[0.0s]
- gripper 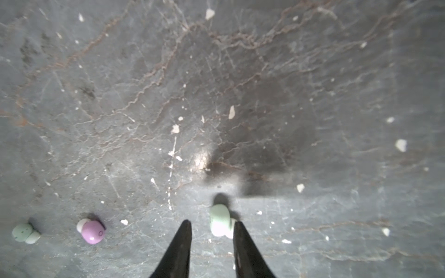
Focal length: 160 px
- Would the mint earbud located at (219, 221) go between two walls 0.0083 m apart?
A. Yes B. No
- B
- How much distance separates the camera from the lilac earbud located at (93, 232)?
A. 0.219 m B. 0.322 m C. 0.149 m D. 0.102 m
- C
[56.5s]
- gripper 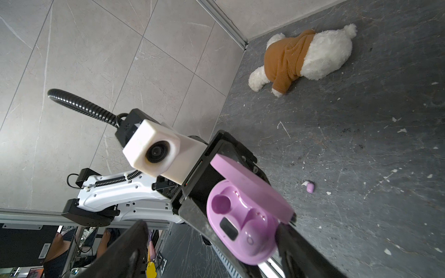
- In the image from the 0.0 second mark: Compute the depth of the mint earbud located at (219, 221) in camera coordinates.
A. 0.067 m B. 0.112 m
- B
